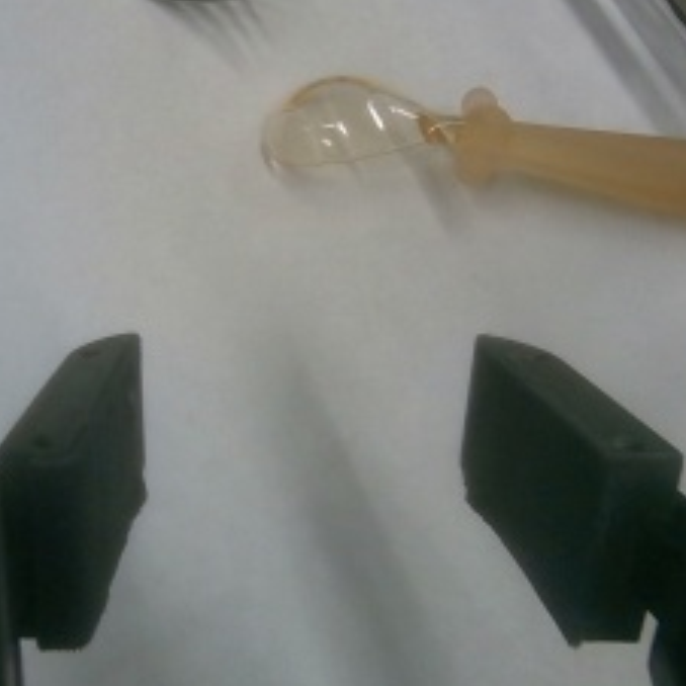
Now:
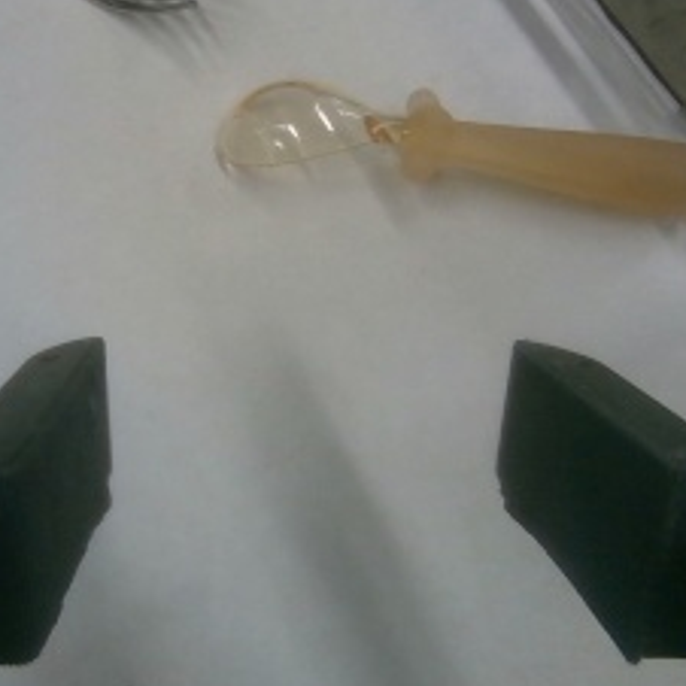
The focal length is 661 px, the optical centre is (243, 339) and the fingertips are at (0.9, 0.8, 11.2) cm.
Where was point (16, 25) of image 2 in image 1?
[58, 13]
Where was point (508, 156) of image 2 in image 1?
[567, 159]
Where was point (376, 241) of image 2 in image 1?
[426, 245]
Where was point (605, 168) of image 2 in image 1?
[668, 174]
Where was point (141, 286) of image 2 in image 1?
[180, 285]
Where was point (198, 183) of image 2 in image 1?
[243, 181]
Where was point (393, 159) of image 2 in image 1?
[446, 160]
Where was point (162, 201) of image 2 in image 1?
[205, 199]
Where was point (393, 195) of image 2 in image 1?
[445, 198]
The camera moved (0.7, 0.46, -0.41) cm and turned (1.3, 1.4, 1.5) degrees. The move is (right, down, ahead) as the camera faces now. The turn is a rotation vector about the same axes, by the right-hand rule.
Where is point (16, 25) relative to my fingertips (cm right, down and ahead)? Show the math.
Same point in image 1: (58, 13)
Lens distortion: small, but there's too little parallax to triangulate reliably
Depth ≈ 19.3 cm
Right of the camera = (x - centre x) · depth / focal length = (16 - 243) · 19.3 / 661 = -6.6 cm
Down from the camera = (y - centre y) · depth / focal length = (25 - 339) · 19.3 / 661 = -9.2 cm
Offset = (right, down, depth) - fingertips = (-6.6, -9.2, 19.3) - (0.9, 0.8, 11.2) = (-7.5, -10.0, 8.1) cm
Is that point where the fingertips would close? no
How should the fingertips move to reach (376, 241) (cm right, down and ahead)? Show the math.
Same point in image 1: (426, 245)
Lens distortion: small
Without the rotation = (426, 245) rotated by (-1.3, -1.4, -1.5) degrees = (406, 256)
Parallax in x = 406 - 376 = 30 px
Pixels from centre = 406 - 243 = 163 px
Depth = (focal length · move right - pixels from centre · move ahead) / parallax = (661 · 0.7 - 163 · (-0.41)) / 30 = (462.7 - (-66.83)) / 30 = 529.53 / 30 = 17.7 cm
Right of the camera = (x - centre x) · depth / focal length = (376 - 243) · 17.7 / 661 = 3.6 cm
Down from the camera = (y - centre y) · depth / focal length = (241 - 339) · 17.7 / 661 = -2.6 cm
Offset = (right, down, depth) - fingertips = (3.6, -2.6, 17.7) - (0.9, 0.8, 11.2) = (2.7, -3.4, 6.5) cm
Is that point where the fingertips would close? no
